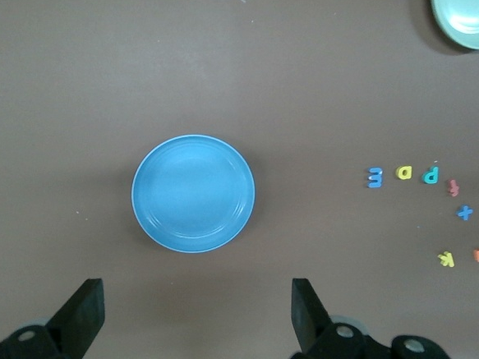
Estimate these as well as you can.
How far ahead, along the approach direction, is the blue plate at [193, 186] from the gripper fingers, in cm? Answer in JSON. Answer: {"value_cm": 36.6}
Which way should I jog the tool to line it up with the blue plate at [193, 186], left or right? Answer in JSON. Answer: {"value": "left"}
